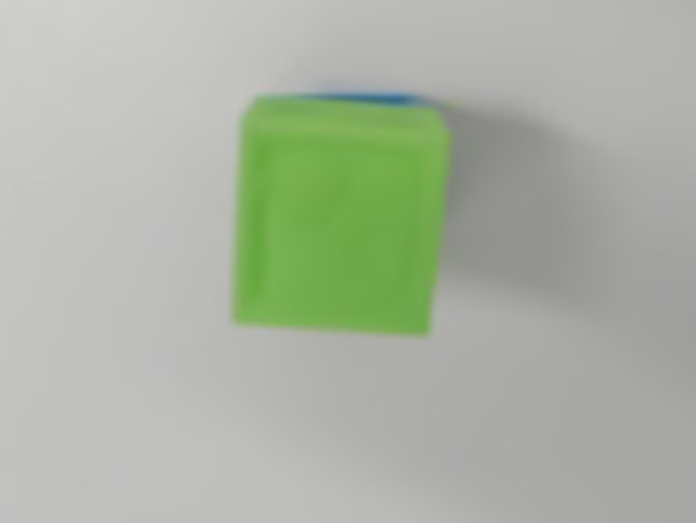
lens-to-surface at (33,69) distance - 40 cm
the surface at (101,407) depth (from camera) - 42 cm
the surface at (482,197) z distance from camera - 40 cm
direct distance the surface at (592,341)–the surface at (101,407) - 18 cm
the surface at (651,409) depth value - 42 cm
